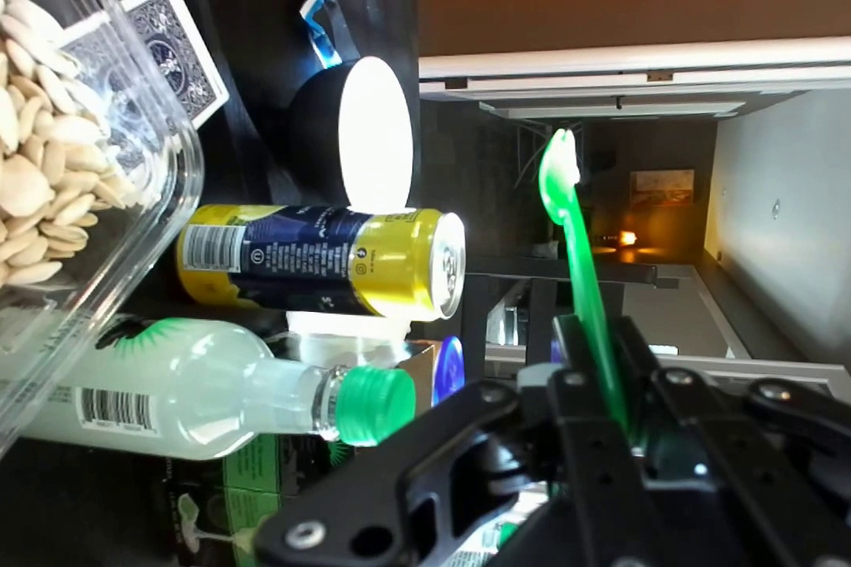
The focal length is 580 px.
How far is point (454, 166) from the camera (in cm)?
333.6
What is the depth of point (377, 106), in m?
0.39
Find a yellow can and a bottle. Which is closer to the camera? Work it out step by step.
Yellow can: pixel (296, 258), depth ≈ 28.4 cm
Bottle: pixel (181, 387), depth ≈ 18.6 cm
Compare the depths: 18.6 < 28.4
Closer to the camera: bottle
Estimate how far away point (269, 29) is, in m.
0.37
